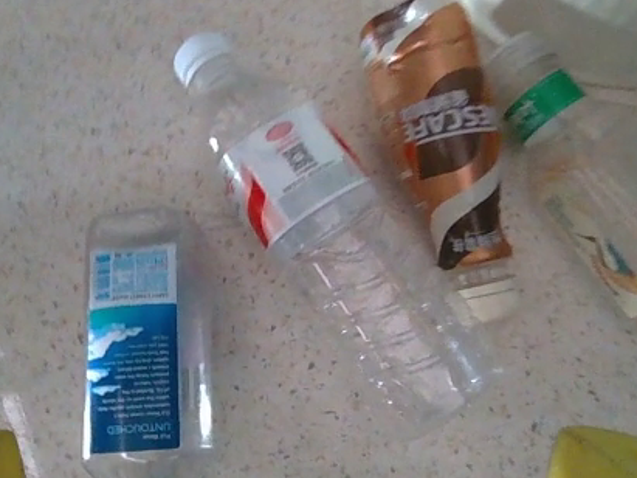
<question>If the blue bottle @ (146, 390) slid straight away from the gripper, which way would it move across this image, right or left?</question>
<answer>Left.</answer>
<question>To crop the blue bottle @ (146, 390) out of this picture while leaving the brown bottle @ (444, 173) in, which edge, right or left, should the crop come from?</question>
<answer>Left.</answer>
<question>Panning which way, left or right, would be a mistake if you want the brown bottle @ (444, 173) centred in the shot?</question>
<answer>Left.</answer>
